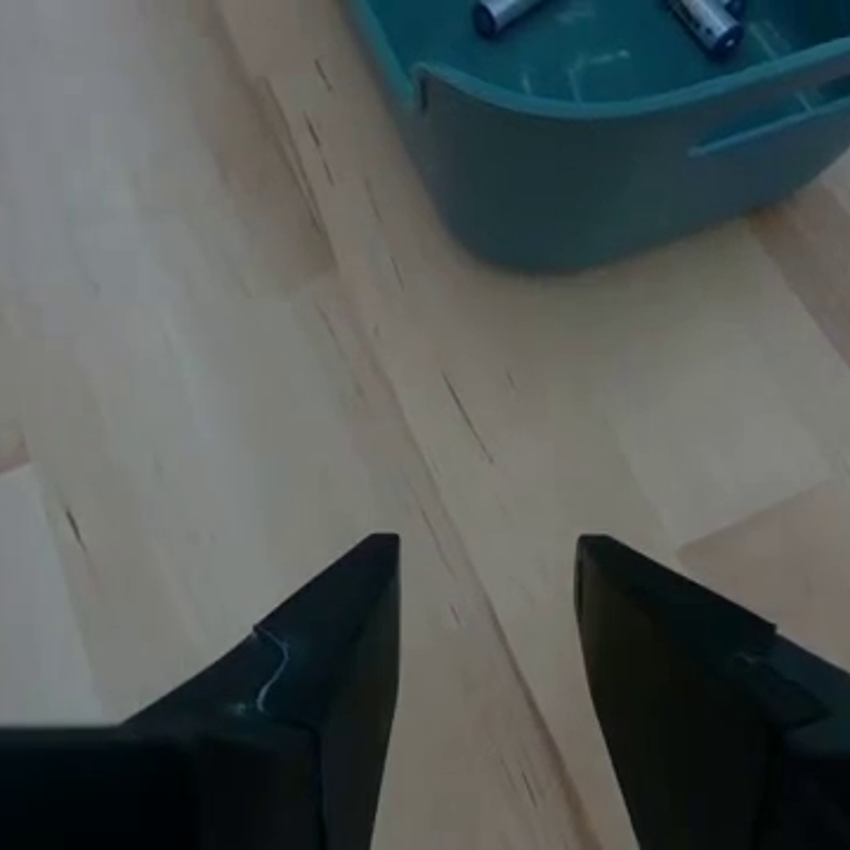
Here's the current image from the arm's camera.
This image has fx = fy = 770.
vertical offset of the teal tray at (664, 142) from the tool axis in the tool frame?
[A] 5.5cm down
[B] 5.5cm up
B
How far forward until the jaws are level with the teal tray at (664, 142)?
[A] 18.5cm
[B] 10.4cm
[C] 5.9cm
C
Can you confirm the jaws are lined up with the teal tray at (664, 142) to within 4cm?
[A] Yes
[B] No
B
